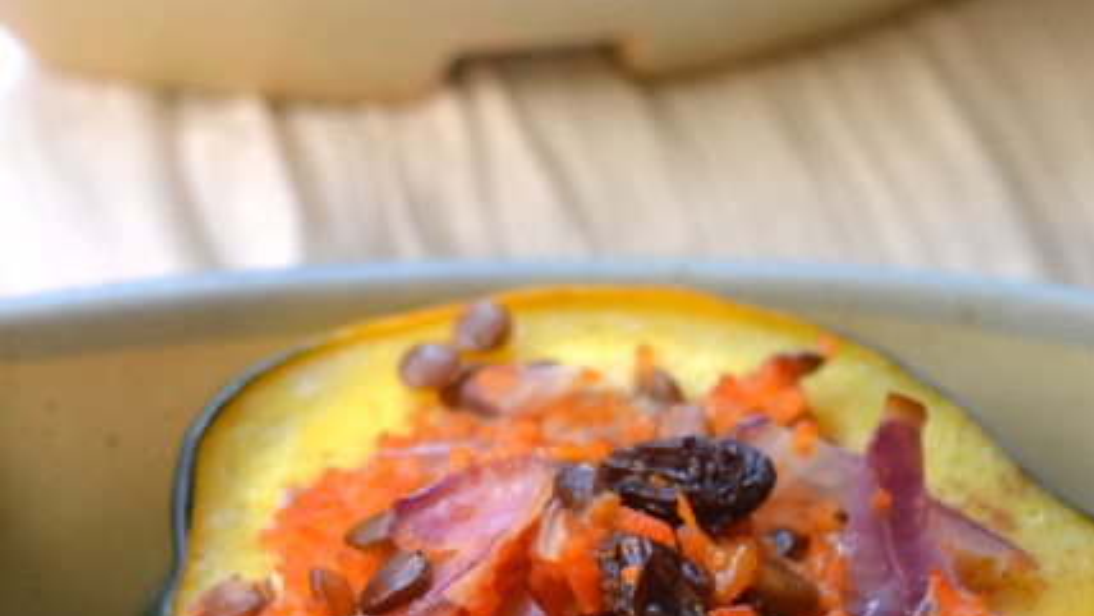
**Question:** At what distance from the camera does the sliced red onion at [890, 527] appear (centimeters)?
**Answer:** 37.4

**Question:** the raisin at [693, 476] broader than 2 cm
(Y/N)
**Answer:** N

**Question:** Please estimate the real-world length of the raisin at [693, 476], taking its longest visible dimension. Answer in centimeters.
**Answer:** 1.9

